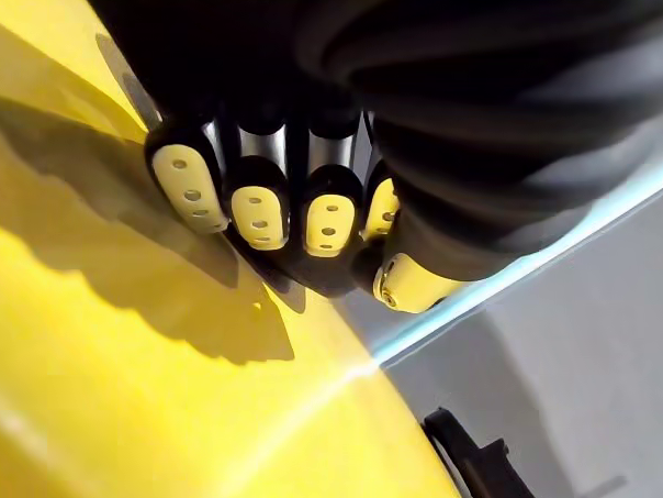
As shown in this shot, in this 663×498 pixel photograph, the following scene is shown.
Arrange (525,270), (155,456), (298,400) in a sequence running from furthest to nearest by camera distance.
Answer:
(525,270) > (298,400) > (155,456)

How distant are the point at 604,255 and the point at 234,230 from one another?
3.400 feet

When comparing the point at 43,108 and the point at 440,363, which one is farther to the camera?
the point at 440,363

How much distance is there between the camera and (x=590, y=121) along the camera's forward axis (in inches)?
1.82

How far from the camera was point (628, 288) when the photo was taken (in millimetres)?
865

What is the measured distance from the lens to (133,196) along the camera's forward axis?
0.226 ft

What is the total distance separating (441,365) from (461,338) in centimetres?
9.0

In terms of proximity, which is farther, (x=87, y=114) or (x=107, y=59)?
(x=107, y=59)

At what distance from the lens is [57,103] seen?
0.067 m

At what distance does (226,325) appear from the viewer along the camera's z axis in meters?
0.074

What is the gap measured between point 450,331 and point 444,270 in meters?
0.836

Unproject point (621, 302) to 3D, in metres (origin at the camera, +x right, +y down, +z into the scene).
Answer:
(0.781, 0.145, 0.872)

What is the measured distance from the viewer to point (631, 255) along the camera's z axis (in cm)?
84.8

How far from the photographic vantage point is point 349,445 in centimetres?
9.5

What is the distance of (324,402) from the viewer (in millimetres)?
96

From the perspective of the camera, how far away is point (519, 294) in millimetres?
843

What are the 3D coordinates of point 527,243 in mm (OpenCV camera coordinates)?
(41, -1, 69)

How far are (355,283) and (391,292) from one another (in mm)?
30

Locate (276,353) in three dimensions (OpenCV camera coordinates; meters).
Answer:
(-0.016, 0.030, 0.095)

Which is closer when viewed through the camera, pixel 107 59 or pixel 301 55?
pixel 301 55

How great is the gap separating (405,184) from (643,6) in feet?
0.139

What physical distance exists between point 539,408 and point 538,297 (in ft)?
1.105

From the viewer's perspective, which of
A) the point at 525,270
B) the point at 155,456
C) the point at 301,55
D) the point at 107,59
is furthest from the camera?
the point at 525,270
